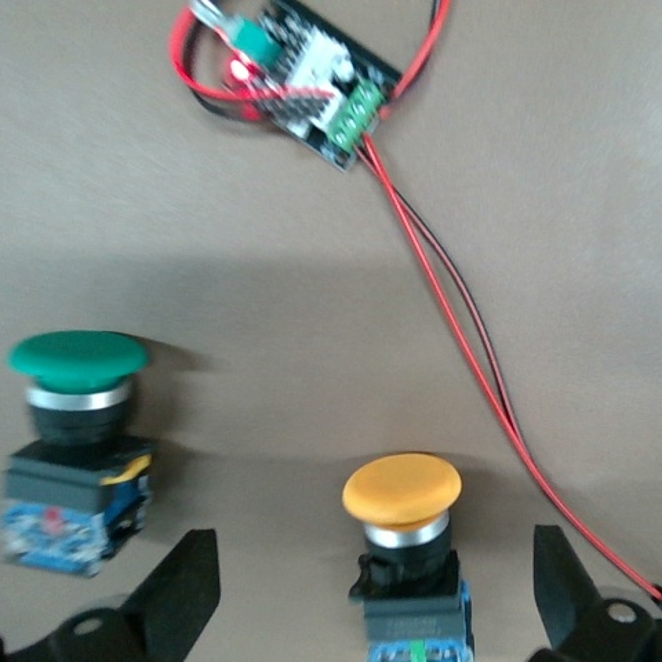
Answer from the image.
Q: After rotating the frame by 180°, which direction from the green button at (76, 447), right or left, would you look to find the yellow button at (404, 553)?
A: Left.
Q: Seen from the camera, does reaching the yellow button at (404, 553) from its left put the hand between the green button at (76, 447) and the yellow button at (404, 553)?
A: Yes.
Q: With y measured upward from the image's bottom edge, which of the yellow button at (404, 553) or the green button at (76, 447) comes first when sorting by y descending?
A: The green button.
